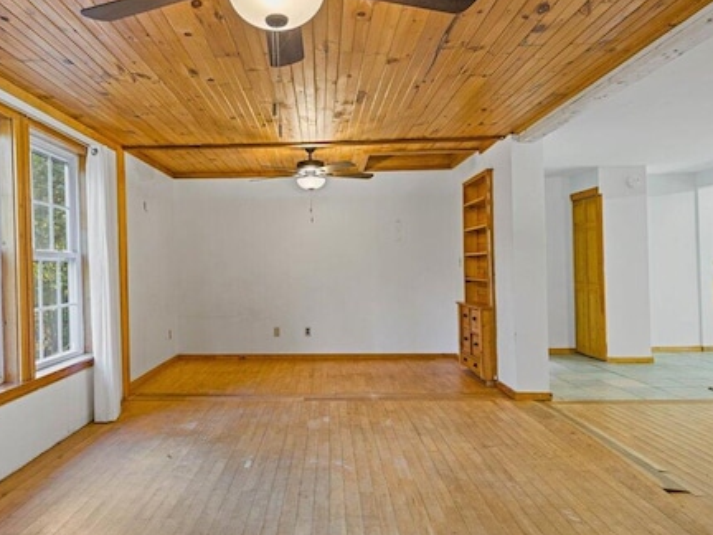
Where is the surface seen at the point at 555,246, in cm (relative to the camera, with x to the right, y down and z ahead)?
(281, -28, 769)

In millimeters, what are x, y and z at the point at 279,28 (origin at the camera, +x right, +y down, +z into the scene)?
(-266, -804, 1702)

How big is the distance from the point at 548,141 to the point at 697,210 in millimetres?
3355

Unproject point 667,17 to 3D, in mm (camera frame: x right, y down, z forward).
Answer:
(1549, -1261, 2817)

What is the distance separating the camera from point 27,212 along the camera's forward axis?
10.4 ft

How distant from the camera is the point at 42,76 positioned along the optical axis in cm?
298

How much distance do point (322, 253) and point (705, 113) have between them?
4.27 meters

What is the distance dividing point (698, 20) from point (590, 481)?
8.25 feet

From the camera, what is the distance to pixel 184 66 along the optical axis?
2.96m

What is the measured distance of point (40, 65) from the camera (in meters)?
2.81

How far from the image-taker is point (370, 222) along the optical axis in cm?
707

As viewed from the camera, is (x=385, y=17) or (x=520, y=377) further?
(x=520, y=377)

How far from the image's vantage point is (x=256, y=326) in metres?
6.97

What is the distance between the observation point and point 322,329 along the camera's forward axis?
23.0 ft

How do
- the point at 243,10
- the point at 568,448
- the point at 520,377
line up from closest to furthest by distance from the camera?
the point at 243,10
the point at 568,448
the point at 520,377

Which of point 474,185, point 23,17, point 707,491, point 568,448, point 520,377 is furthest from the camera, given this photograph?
point 474,185

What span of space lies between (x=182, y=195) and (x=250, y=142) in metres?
2.42

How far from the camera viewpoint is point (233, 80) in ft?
10.6

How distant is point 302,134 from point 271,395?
2.60 metres

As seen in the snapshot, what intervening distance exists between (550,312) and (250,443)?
5.37m

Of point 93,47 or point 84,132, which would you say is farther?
point 84,132

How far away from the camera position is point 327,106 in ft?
12.8

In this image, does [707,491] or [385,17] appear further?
[707,491]
